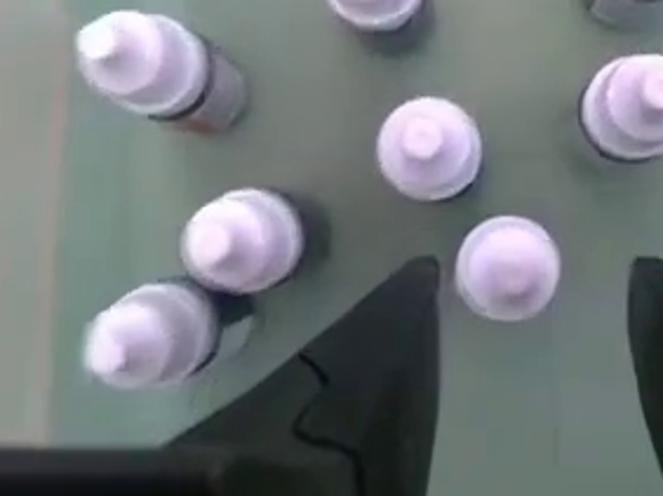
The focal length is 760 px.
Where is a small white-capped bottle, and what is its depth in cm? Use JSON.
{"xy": [153, 66], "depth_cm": 12.4}
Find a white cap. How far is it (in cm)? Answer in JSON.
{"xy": [509, 252], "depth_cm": 12.1}
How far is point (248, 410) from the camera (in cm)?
6.3
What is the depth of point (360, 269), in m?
0.159
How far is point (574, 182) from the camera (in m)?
0.159
